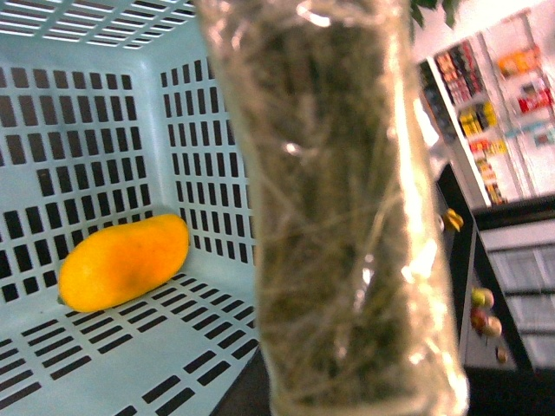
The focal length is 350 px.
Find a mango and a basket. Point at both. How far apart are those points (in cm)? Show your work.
Mango: pixel (122, 261), depth ≈ 28.0 cm
Basket: pixel (88, 130), depth ≈ 29.7 cm
Offset in the image plane ≈ 11.7 cm
Depth offset = 29.7 - 28.0 = 1.7 cm
Distance = √(offset in the image plane² + depth offset²) = √(11.7² + 1.7²) = 11.8 cm
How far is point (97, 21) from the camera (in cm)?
24.3
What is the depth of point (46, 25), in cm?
23.7
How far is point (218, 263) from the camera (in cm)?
33.9
